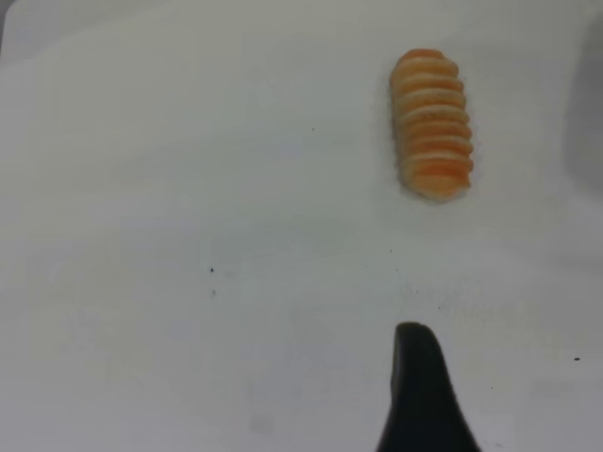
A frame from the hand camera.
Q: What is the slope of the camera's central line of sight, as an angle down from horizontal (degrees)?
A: 65 deg
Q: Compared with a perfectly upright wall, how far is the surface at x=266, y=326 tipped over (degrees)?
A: 90 deg
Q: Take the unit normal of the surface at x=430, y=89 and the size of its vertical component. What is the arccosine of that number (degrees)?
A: 6 deg
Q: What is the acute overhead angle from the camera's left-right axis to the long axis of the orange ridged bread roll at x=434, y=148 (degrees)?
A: 89 deg
